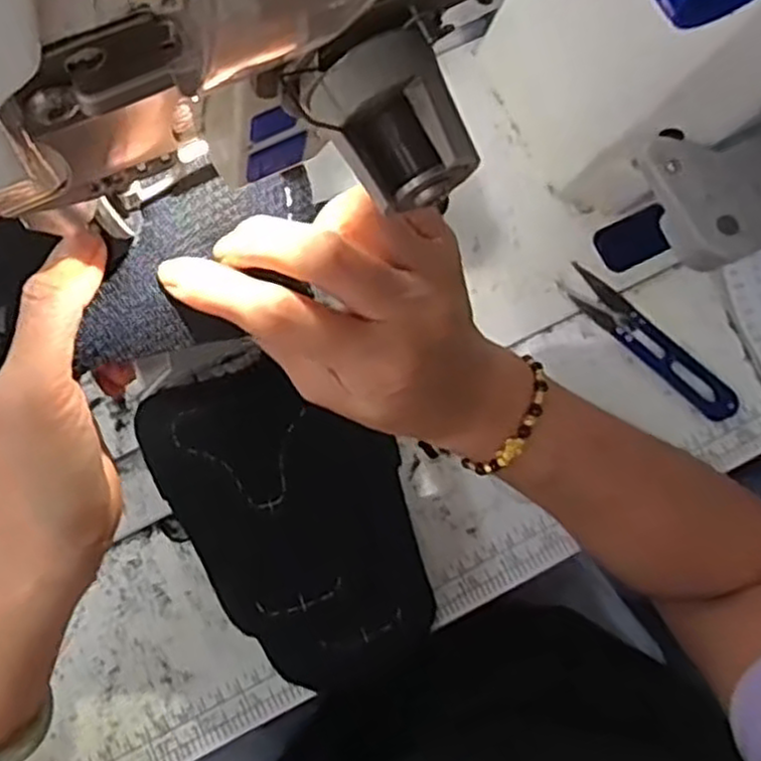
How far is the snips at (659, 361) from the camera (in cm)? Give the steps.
Opposite edges: (571, 263), (739, 405)
Real size: about 12.8 cm
Apparent size = sqrt((739 - 571)^2 + (405 - 263)^2) = 220 px
Focal length: about 770 px
Distance from the camera = focal length * real size / apparent size = 770 * 12.8 / 220 = 44.8 cm
